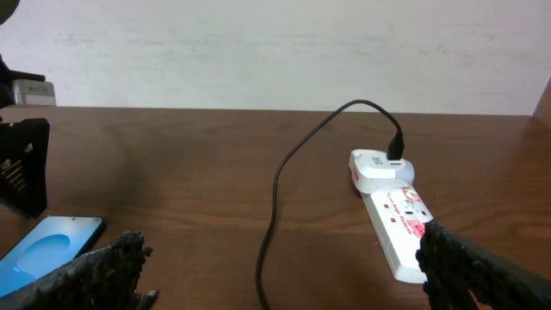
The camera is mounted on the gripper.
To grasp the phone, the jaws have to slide left.
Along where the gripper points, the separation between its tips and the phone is 16 centimetres.
